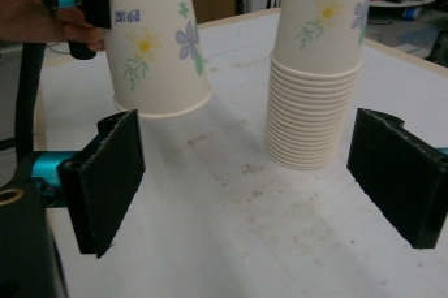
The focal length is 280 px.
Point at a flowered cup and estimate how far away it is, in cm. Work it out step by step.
Pixel: (162, 86)
Endpoints: (107, 56), (198, 41)
Size in the image = √((198 - 107)² + (56 - 41)²) = 92 px
Real size ≈ 5.5 cm
Distance = focal length · real size / size in the image = 280 · 5.5 / 92 = 16.7 cm
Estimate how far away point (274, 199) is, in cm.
24.4
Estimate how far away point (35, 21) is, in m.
0.230
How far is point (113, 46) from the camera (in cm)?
16.0
